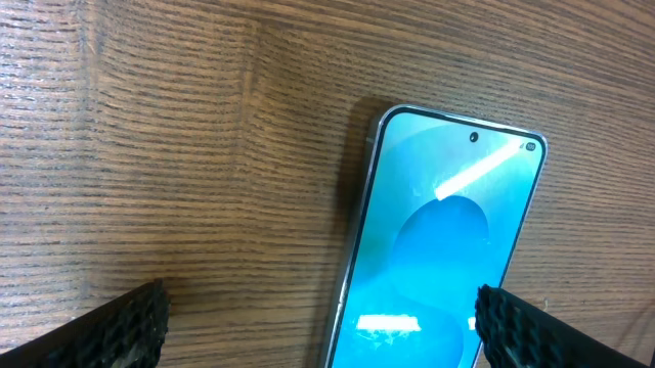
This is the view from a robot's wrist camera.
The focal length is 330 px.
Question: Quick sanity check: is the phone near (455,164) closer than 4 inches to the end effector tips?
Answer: Yes

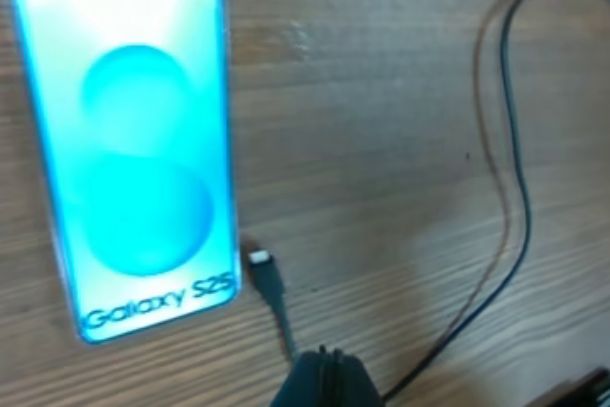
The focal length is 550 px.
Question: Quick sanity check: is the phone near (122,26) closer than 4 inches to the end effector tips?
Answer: No

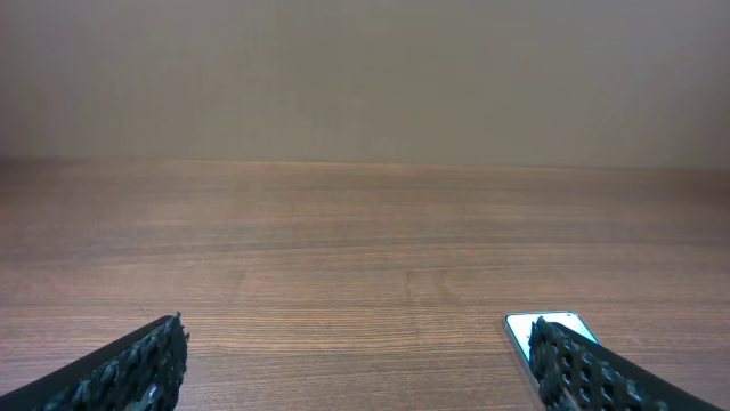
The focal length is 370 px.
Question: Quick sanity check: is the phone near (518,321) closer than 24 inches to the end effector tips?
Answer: Yes

